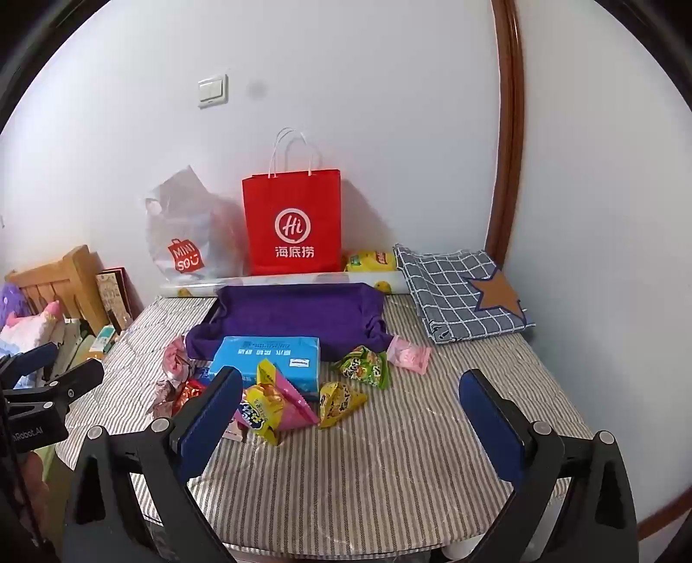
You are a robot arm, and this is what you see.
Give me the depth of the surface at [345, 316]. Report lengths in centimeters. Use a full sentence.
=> The surface at [345, 316] is at a depth of 53.3 centimeters.
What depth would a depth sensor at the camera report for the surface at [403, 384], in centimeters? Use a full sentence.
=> From where the picture was taken, the surface at [403, 384] is about 38.8 centimeters away.
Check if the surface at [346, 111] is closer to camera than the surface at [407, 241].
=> Yes
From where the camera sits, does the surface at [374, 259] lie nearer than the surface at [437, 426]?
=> No
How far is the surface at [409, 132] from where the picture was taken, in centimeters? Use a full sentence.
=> From the viewpoint of this photo, the surface at [409, 132] is 58.1 centimeters away.
